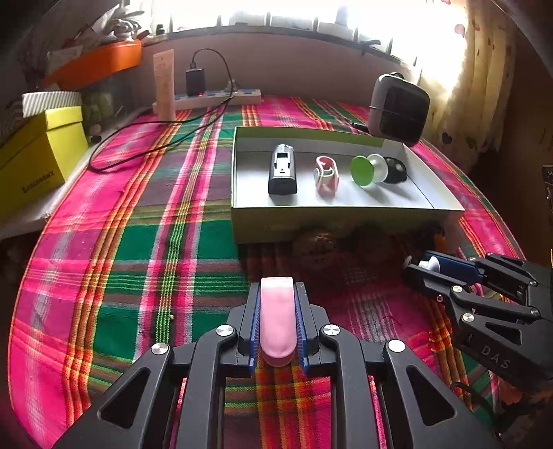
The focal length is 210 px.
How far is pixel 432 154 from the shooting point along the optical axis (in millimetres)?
361

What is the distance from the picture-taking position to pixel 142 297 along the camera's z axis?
0.393 feet

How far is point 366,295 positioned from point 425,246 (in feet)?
0.294

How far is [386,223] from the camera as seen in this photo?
15.8 cm

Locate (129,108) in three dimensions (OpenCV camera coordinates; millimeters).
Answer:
(-399, -342, 400)

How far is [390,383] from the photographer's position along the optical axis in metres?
0.051

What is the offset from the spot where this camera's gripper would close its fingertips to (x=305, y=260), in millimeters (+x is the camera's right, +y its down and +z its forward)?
(18, -19, 1)

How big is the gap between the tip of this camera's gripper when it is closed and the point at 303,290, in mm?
27

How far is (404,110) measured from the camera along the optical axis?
282 millimetres

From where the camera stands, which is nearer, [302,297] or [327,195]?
[302,297]

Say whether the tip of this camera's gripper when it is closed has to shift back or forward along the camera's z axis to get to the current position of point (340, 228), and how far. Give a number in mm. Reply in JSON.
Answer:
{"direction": "forward", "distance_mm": 23}

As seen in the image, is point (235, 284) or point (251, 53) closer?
point (235, 284)

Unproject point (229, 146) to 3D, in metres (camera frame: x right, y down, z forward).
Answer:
(-0.061, -0.113, 0.255)

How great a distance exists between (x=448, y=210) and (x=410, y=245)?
56mm

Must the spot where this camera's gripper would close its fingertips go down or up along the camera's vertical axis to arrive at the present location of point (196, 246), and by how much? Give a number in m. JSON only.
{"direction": "up", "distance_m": 0.026}

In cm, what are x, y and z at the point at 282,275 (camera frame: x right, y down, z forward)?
(0.4, 2.8, 14.3)

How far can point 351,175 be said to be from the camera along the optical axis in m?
0.232

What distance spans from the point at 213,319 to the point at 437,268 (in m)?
0.161

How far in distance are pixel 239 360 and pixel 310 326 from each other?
0.031 m

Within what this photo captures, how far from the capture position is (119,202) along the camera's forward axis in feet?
0.581

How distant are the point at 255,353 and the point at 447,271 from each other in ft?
0.494

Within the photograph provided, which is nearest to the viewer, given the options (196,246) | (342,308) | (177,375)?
(177,375)

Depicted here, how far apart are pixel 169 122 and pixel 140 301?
32.2cm

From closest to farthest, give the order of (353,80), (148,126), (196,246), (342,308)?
1. (342,308)
2. (196,246)
3. (148,126)
4. (353,80)

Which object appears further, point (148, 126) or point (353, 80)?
point (353, 80)

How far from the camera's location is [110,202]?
176 mm

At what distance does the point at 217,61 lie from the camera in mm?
428
